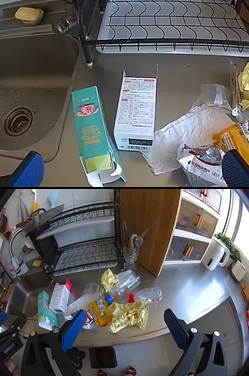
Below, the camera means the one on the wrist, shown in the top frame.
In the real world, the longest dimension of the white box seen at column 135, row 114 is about 4.9 in.
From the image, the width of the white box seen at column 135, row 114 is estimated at 2.3 in.
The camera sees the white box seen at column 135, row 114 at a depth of 13.1 in.
